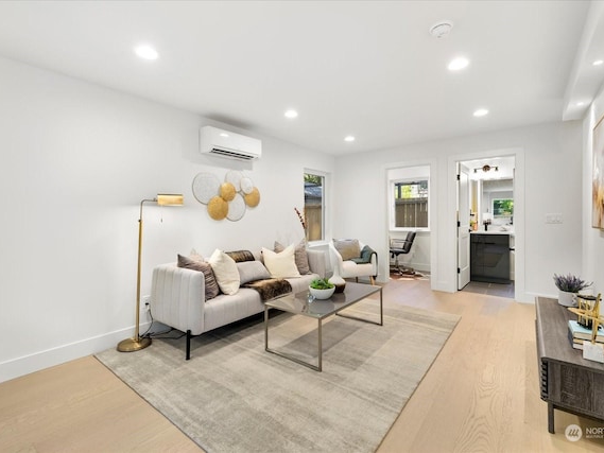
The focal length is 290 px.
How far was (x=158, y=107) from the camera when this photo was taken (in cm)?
323

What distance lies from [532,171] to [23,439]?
568 centimetres

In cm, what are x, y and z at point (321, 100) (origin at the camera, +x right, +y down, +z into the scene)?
(21, -138, 317)

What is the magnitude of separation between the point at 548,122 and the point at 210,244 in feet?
15.6

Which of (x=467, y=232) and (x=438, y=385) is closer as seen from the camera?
(x=438, y=385)

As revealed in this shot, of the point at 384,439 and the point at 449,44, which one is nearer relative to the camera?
the point at 384,439

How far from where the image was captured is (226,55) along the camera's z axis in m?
2.30

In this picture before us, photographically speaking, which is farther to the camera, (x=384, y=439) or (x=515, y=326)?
(x=515, y=326)

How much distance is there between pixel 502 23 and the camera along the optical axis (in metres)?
1.88

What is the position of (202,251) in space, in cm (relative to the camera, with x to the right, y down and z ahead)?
(-123, 32, 361)

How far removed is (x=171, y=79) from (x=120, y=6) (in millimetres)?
914

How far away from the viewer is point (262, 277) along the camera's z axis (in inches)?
144

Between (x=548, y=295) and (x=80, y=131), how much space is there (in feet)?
19.1

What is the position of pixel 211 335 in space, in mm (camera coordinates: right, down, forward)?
(-953, 1161, 3101)

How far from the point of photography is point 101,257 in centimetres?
282

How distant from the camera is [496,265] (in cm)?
527

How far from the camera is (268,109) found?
3.44 meters

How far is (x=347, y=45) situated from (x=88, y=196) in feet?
8.56

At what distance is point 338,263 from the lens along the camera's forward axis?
4947 mm

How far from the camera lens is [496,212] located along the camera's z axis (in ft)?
23.0

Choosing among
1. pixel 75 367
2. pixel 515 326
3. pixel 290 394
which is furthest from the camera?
pixel 515 326

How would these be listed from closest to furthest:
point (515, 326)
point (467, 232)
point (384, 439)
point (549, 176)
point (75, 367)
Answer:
point (384, 439) → point (75, 367) → point (515, 326) → point (549, 176) → point (467, 232)

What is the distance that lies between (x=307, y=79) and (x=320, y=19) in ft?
2.70
